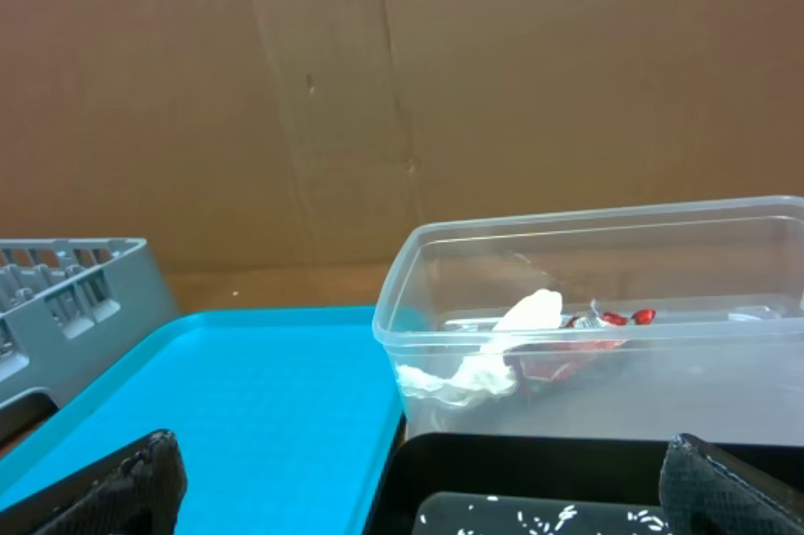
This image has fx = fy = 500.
L/R offset to the black tray near (594,471) from the tips?
1: 0.098 m left 2: 0.098 m right
2
Give the along-axis distance from the fingertip plane to the black tray near (594,471).
1: 0.074 m 2: 0.139 m
2
In the image, to point at the black tray near (594,471), up or down for the end effector?
1: down 2: up
1
